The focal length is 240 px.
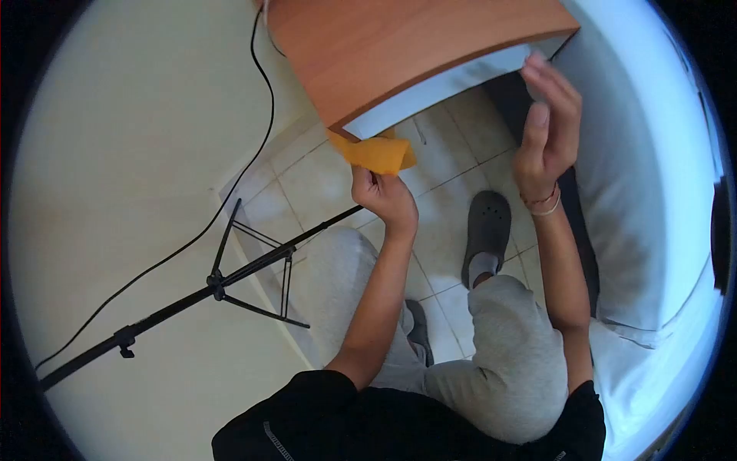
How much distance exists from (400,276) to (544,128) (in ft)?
0.94

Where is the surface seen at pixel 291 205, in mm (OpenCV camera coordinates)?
(-264, -104, 774)

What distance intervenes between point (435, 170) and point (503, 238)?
27.2 centimetres

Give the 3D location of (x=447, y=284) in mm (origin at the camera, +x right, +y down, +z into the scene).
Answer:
(244, 149, 693)

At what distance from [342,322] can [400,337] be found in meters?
0.15

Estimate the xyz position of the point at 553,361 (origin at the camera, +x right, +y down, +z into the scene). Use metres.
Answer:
(0.212, 0.144, 0.179)

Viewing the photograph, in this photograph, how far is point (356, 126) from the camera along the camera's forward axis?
25.4 centimetres

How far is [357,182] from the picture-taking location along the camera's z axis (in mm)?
302

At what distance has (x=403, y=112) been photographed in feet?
0.80

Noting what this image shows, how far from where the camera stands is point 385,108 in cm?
24.3

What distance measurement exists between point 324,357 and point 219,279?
0.28 m

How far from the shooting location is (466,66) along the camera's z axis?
208 mm

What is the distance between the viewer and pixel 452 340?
27.70 inches

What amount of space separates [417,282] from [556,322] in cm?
47.4

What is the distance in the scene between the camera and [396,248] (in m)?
0.35

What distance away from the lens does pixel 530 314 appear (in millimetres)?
256

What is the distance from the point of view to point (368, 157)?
0.26 meters
